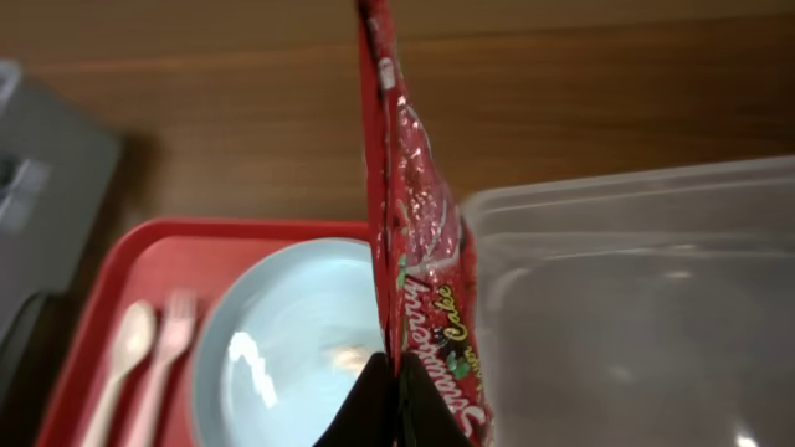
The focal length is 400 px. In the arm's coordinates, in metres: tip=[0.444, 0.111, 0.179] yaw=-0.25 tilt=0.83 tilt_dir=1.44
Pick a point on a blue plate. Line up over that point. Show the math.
Blue plate: at (291, 337)
Spot straight below the gripper: (428, 381)
Gap right in the image ≈ -0.097 m
Gap up in the image ≈ 0.028 m
Image right, in the arm's axes = (cos(yaw), sin(yaw)) = (cos(-0.25), sin(-0.25)) = (0.969, -0.247)
Image up, in the arm's axes = (-sin(yaw), cos(yaw)) = (0.247, 0.969)
Move = gap right × image right + gap up × image up = -0.097 × (0.969, -0.247) + 0.028 × (0.247, 0.969) = (-0.087, 0.051) m
Target = tip + move = (0.444, 0.111) + (-0.087, 0.051) = (0.357, 0.162) m
Distance to move = √((-0.087)² + 0.051²) = 0.101 m
Lined up before the move (within 0.02 m)? 0.101 ≥ 0.02, so no
